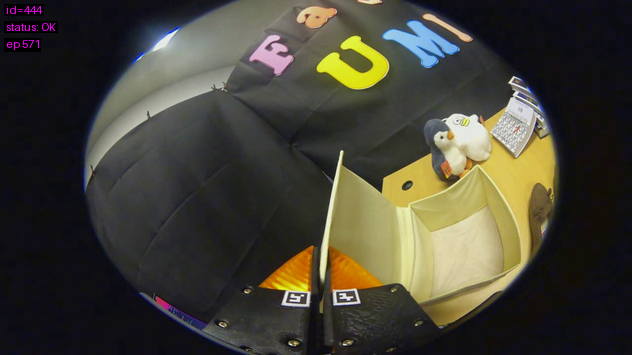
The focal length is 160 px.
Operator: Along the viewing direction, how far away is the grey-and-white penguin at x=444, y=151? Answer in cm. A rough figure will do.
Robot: 37 cm
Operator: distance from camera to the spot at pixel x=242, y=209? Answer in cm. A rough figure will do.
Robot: 64 cm
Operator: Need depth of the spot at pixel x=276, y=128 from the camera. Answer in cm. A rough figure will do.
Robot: 94 cm
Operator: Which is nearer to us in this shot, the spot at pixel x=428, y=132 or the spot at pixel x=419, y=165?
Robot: the spot at pixel x=428, y=132
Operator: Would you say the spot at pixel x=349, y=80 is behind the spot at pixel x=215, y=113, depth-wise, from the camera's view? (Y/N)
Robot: N
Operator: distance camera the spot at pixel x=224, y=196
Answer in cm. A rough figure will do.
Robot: 62 cm
